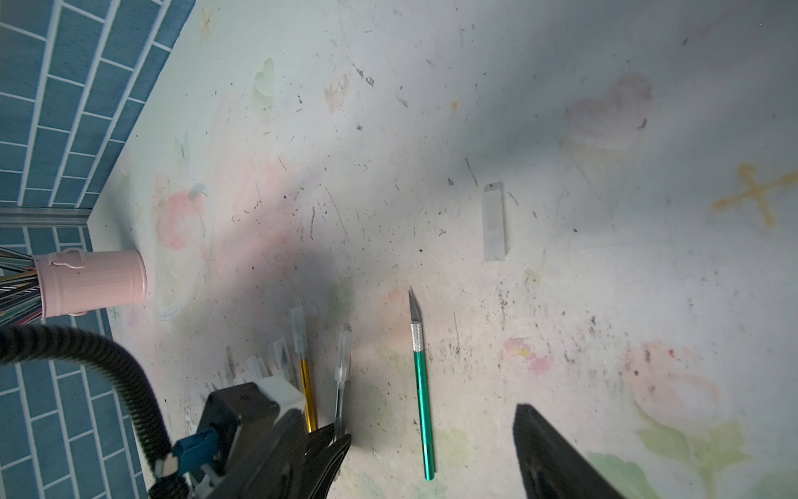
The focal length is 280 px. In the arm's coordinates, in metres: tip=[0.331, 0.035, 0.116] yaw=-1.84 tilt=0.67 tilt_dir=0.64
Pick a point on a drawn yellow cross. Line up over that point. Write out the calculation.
Drawn yellow cross: at (727, 203)
Spot straight below the gripper: (492, 330)
Offset right in the picture ≈ 0.105 m
Offset up in the picture ≈ 0.072 m
Picture right, in the arm's axes = (cos(yaw), sin(yaw)) = (cos(-1.84), sin(-1.84)) = (-0.266, -0.964)
Picture up, in the arm's axes = (-sin(yaw), cos(yaw)) = (0.964, -0.266)
Move = offset right · picture right + offset up · picture up = 0.105 · (-0.266, -0.964) + 0.072 · (0.964, -0.266) = (0.041, -0.120) m
New position = tip + move = (0.331, 0.035) + (0.041, -0.120) = (0.372, -0.085) m
Length of the move = √(0.041² + (-0.120)²) = 0.127 m
Lined up before moving (within 0.02 m)? 0.127 ≥ 0.02, so no
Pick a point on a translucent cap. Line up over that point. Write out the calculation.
Translucent cap: at (345, 340)
Spot straight below the gripper: (492, 330)
Offset right in the picture ≈ -0.131 m
Offset up in the picture ≈ -0.031 m
Picture right, in the arm's axes = (cos(yaw), sin(yaw)) = (cos(-1.84), sin(-1.84)) = (-0.266, -0.964)
Picture up, in the arm's axes = (-sin(yaw), cos(yaw)) = (0.964, -0.266)
Move = offset right · picture right + offset up · picture up = -0.131 · (-0.266, -0.964) + (-0.031) · (0.964, -0.266) = (0.005, 0.135) m
New position = tip + move = (0.331, 0.035) + (0.005, 0.135) = (0.336, 0.170) m
Length of the move = √(0.005² + 0.135²) = 0.135 m
Lined up before moving (within 0.02 m)? 0.135 ≥ 0.02, so no
